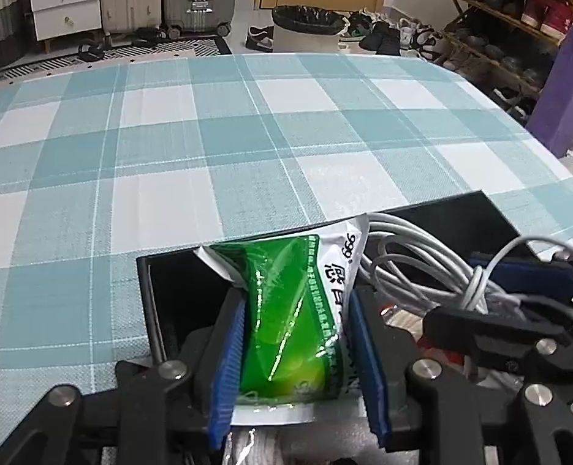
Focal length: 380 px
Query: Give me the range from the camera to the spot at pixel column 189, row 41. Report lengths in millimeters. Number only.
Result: 1567
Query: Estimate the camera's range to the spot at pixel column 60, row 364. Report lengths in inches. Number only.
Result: 6.6
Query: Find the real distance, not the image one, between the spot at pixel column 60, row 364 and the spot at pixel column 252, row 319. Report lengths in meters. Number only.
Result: 0.133
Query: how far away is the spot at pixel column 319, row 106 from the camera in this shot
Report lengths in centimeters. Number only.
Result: 37.3
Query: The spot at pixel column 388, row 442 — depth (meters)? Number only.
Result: 0.067
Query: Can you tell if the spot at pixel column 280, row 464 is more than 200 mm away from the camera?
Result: No
